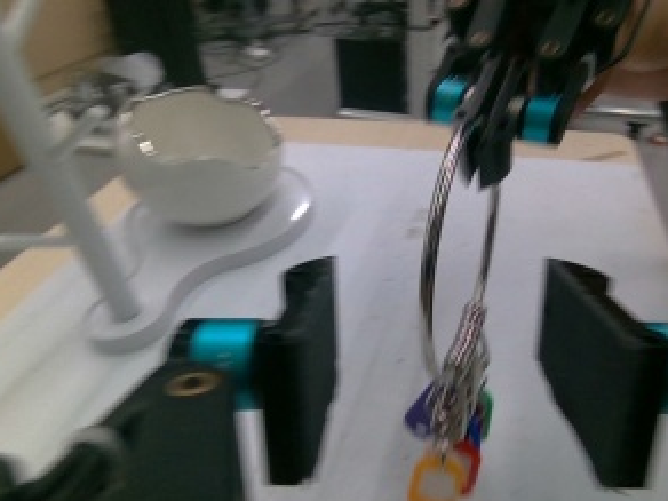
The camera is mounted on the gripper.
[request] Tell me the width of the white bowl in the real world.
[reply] 5 in
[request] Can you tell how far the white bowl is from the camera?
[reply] 14 in
